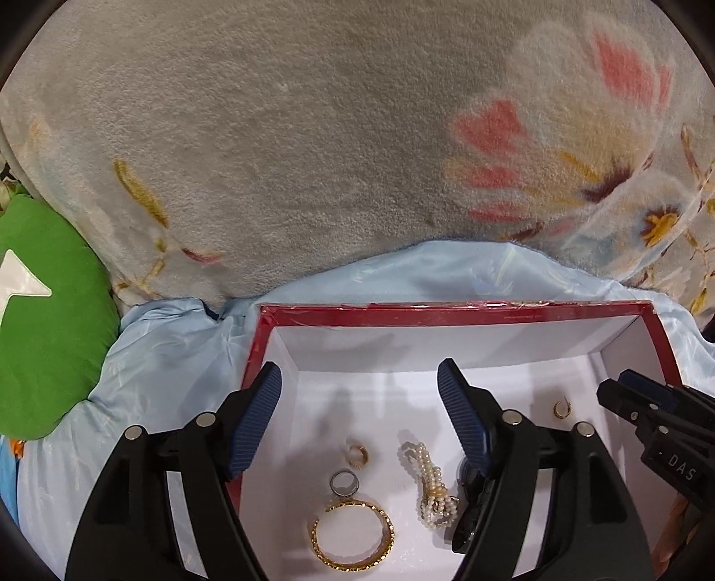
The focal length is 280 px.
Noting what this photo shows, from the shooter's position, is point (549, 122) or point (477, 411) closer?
point (477, 411)

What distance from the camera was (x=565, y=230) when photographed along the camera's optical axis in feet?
0.597

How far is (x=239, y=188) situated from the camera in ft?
0.528

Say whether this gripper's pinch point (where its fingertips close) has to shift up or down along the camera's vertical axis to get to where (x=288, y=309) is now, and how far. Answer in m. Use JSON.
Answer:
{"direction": "up", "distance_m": 0.024}

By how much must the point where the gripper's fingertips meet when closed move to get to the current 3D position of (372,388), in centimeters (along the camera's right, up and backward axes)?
(1.3, -4.4, -7.9)

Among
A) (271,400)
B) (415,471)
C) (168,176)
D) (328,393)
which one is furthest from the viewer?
(328,393)

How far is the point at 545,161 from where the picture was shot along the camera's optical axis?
131 millimetres

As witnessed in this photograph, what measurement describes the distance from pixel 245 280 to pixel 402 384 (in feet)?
0.545

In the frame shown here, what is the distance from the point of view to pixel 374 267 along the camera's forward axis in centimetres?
21.4

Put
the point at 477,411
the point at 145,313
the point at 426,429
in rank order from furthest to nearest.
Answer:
the point at 145,313, the point at 426,429, the point at 477,411

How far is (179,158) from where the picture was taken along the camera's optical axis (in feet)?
0.439

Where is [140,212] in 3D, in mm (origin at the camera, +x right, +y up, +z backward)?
(-176, 63, -165)

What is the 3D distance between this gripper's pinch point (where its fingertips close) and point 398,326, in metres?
0.042

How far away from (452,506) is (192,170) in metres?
0.287

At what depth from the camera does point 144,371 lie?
0.196m

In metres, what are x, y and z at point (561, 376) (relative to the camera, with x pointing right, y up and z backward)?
(0.195, -0.082, -0.199)

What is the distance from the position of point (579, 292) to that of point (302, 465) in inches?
10.54

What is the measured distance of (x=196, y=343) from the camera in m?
0.230

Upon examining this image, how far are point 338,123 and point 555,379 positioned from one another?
0.270 m

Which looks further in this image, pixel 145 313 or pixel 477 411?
pixel 145 313

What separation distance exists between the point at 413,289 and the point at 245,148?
152mm

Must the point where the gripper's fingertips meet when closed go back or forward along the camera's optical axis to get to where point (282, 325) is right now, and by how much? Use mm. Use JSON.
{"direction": "forward", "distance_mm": 34}

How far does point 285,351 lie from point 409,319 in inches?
3.40

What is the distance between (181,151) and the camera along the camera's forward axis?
0.130m

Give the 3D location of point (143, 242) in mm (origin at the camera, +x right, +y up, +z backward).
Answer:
(-196, 44, -193)

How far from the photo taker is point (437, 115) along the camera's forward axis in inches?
4.75
